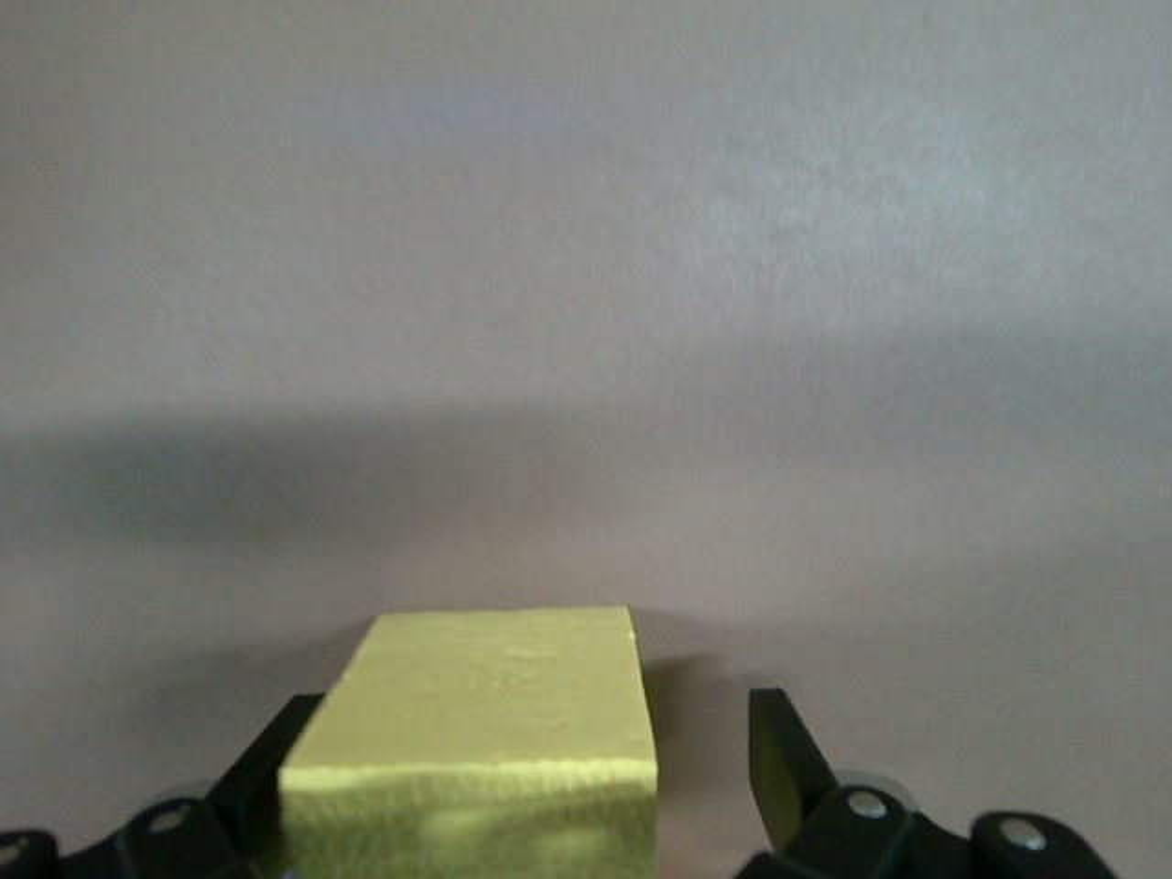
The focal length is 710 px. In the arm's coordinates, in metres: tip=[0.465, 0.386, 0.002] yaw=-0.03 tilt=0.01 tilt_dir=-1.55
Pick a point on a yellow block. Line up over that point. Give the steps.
Yellow block: at (478, 746)
Spot straight below the gripper: (543, 700)
Error right in the image ≈ -0.007 m
Error up in the image ≈ 0.019 m (as if seen from straight overhead; perspective puts the point's pixel below the landing spot)
Image right, in the arm's axes = (cos(yaw), sin(yaw)) = (cos(-0.03), sin(-0.03)) = (1.000, -0.030)
Image up, in the arm's axes = (-sin(yaw), cos(yaw)) = (0.030, 1.000)
Move = error right × image right + error up × image up = -0.007 × (1.000, -0.030) + 0.019 × (0.030, 1.000) = (-0.006, 0.019) m
Target = tip + move = (0.465, 0.386) + (-0.006, 0.019) = (0.459, 0.405) m
Distance to move = √((-0.006)² + 0.019²) = 0.01992 m
Already lined up (within 0.02 m)? 0.01992 < 0.02, so yes
